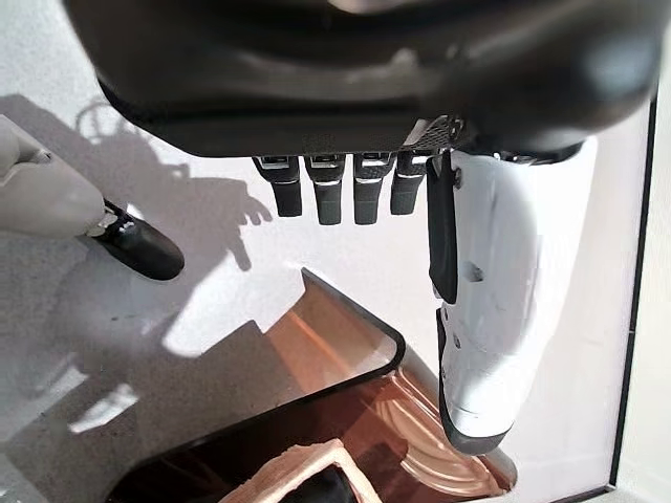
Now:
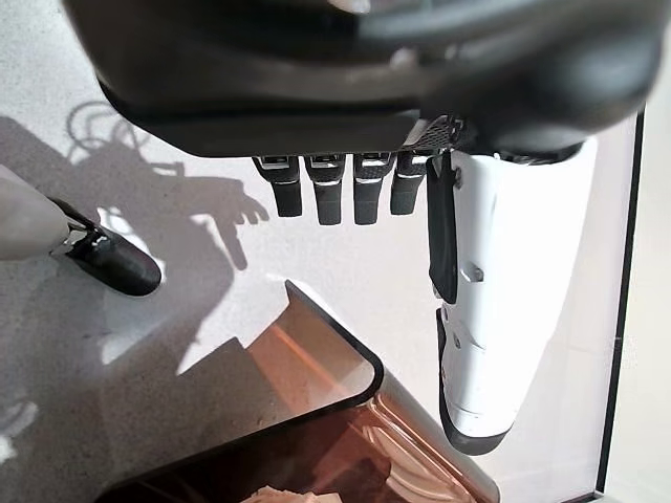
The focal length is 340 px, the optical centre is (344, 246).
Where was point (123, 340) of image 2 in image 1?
[148, 322]
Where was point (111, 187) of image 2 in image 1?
[137, 175]
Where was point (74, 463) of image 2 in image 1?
[103, 440]
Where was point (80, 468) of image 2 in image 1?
[108, 446]
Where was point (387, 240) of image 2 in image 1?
[400, 229]
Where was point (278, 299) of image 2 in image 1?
[294, 286]
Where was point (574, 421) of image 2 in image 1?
[586, 414]
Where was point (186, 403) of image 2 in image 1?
[207, 386]
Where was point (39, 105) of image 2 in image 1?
[69, 96]
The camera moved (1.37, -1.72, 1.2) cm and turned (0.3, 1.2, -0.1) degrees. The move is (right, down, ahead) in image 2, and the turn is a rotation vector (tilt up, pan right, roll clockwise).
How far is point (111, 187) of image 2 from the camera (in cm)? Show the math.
In image 1: (137, 175)
Lens distortion: small
Without the rotation = (137, 175) rotated by (-0.3, -1.2, 0.1) degrees = (127, 176)
Shift in x = 127 - 111 = 16 px
Pixels from centre = 127 - 344 = -217 px
Depth = (focal length × move right - pixels from centre × move ahead) / shift = (340 × 1.37 - (-217) × 1.2) / 16 = (465.8 - (-260.4)) / 16 = 726.2 / 16 = 45.4 cm
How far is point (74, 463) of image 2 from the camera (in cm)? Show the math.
In image 1: (103, 440)
Lens distortion: small
Without the rotation = (103, 440) rotated by (-0.3, -1.2, 0.1) degrees = (91, 445)
Shift in y = 445 - 463 = -18 px
Pixels from centre = 445 - 246 = 199 px
Depth = (focal length × move down - pixels from centre × move ahead) / shift = (340 × (-1.72) - 199 × 1.2) / (-18) = (-584.8 - 238.8) / (-18) = -823.6 / (-18) = 45.8 cm
